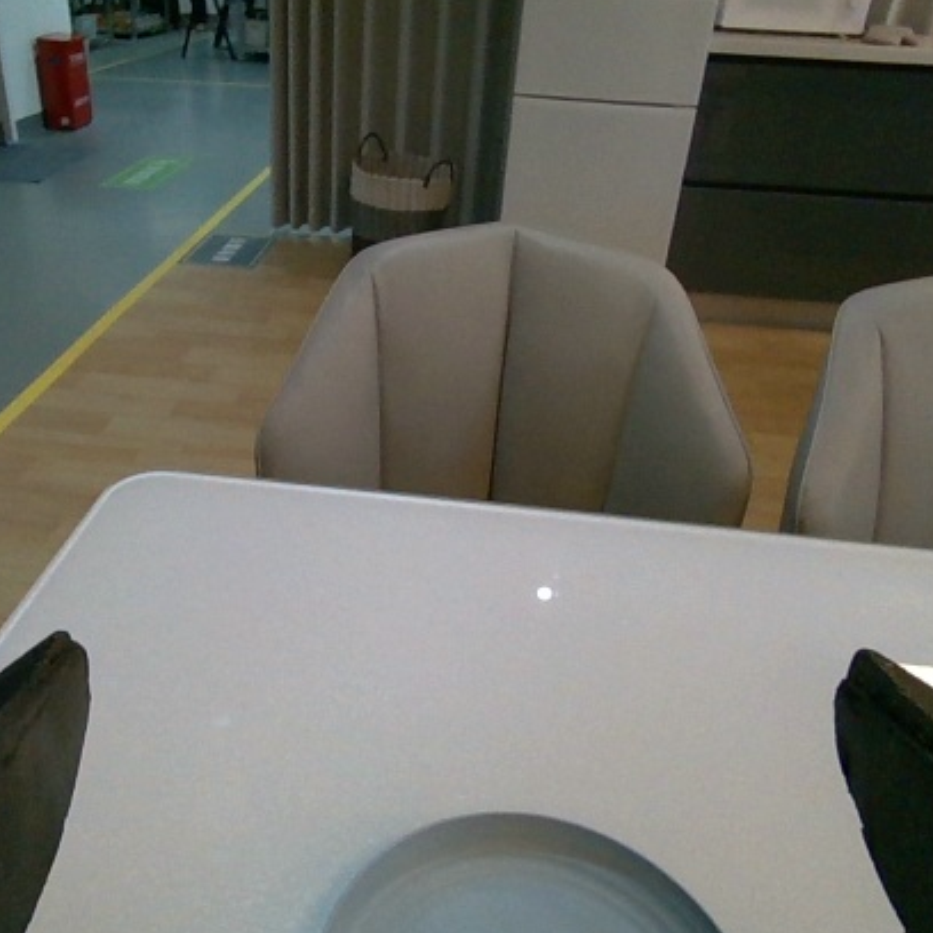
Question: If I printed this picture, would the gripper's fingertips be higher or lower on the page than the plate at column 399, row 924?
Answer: higher

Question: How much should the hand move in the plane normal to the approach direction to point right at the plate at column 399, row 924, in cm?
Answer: right: 0.5 centimeters and down: 34.8 centimeters

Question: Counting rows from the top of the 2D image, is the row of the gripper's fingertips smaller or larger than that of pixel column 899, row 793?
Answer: smaller

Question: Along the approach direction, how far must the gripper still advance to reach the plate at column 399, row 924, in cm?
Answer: 20.0 centimeters

